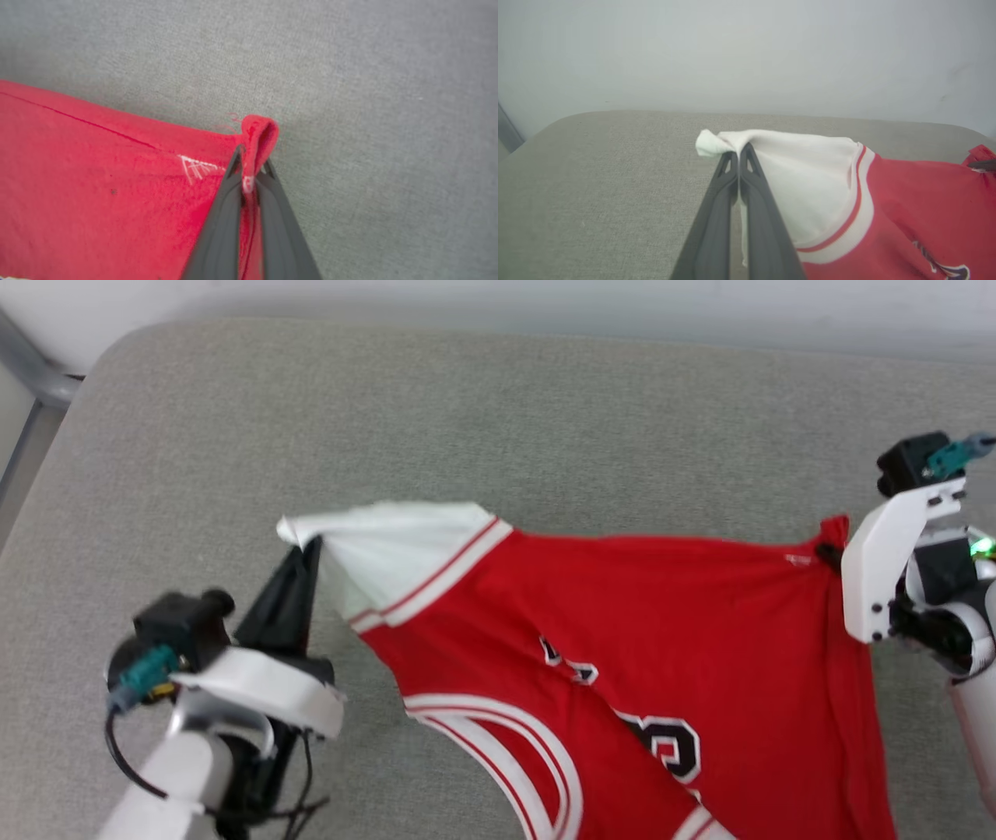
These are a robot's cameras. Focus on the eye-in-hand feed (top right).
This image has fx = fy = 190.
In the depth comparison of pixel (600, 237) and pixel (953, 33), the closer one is pixel (600, 237).
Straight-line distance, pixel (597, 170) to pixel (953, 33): 0.921 m.
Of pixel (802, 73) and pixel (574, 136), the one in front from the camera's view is pixel (574, 136).
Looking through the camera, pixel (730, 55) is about 0.515 m away.
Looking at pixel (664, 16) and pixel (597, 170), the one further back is pixel (664, 16).
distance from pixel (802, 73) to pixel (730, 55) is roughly 0.213 m
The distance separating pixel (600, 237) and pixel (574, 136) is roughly 0.226 m.
